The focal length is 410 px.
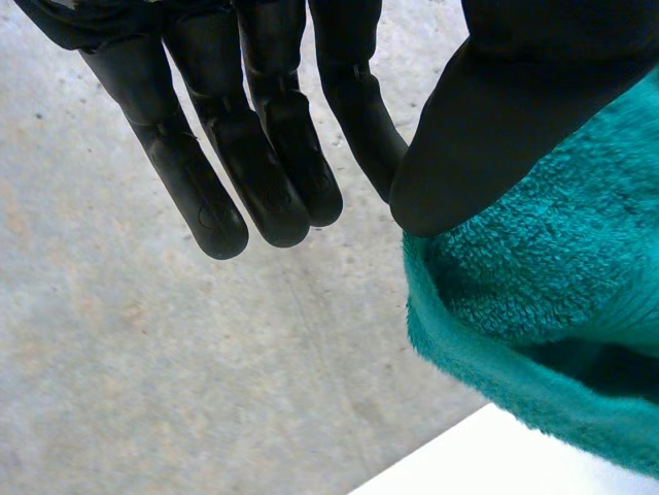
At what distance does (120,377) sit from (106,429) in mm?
73

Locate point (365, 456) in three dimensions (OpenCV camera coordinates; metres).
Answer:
(0.058, 0.348, 0.682)

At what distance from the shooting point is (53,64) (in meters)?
0.633

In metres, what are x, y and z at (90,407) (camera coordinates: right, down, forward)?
(-0.345, 0.225, 0.575)

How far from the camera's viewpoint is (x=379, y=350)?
2.359ft

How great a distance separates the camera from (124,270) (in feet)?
2.021

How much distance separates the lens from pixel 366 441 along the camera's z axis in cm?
68.6

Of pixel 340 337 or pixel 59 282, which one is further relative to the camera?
pixel 340 337

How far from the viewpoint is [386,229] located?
2.496ft

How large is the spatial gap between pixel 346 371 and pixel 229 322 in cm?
21.7

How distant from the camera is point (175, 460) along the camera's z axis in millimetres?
597

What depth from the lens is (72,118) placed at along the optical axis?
62.9cm

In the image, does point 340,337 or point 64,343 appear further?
point 340,337

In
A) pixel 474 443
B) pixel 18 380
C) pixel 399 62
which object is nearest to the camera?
pixel 18 380

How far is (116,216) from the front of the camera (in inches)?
24.61

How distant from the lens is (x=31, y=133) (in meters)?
0.608

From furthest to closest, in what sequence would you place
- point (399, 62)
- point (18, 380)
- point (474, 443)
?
point (399, 62) → point (474, 443) → point (18, 380)

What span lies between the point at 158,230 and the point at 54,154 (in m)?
0.191

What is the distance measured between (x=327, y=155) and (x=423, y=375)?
1.448 feet

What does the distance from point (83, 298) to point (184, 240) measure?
16.6 centimetres

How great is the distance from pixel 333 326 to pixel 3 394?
0.481 meters

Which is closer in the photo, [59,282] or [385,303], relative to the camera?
[59,282]

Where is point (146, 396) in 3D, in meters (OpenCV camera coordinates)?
(-0.274, 0.217, 0.599)
